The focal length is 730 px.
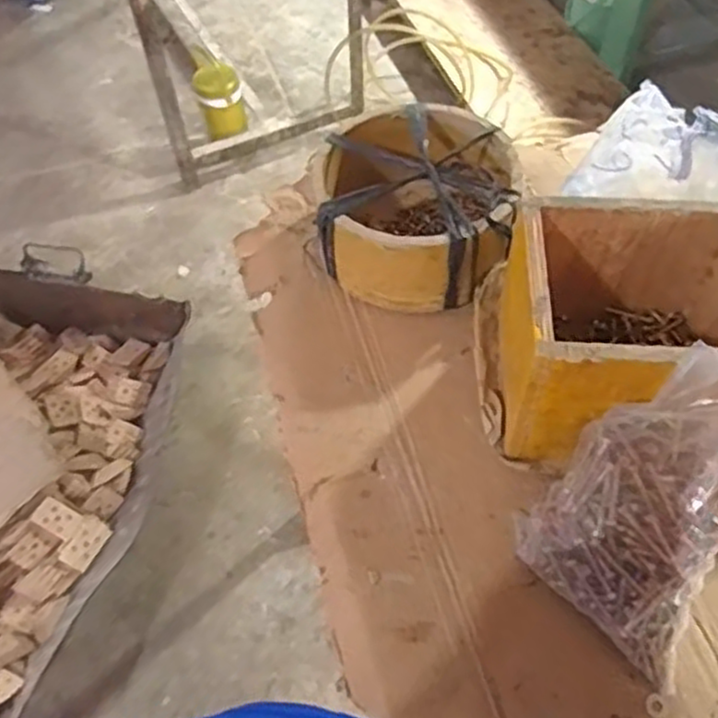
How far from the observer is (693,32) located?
2.289 m

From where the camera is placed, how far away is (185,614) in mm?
1449

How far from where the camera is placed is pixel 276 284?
2.777ft

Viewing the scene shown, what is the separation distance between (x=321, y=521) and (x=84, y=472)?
37.25 inches

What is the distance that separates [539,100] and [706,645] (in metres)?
1.905

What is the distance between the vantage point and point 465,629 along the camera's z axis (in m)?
0.605

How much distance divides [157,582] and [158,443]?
10.91 inches

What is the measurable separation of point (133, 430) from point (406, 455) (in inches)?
38.59

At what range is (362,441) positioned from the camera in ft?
2.337

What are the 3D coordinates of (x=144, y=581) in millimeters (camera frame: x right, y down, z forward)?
(-426, 444, 1475)

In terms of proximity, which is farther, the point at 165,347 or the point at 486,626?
the point at 165,347

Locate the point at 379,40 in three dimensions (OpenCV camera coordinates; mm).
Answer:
(69, -1031, 2369)

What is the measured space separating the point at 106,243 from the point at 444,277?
1.468 meters

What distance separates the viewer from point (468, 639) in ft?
1.968

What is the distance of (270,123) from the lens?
7.247 feet

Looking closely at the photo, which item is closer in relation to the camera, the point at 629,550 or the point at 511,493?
the point at 629,550

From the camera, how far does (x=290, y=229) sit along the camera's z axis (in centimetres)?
87.5

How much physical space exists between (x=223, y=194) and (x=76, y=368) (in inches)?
29.50

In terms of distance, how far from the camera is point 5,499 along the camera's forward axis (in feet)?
4.487

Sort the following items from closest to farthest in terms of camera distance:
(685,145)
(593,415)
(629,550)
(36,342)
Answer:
(629,550) → (593,415) → (685,145) → (36,342)

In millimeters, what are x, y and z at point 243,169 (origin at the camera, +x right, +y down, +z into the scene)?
(-332, -551, 2149)

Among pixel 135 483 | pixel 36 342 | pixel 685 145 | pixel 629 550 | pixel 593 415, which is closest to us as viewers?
pixel 629 550

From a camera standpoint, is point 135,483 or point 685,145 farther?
point 135,483
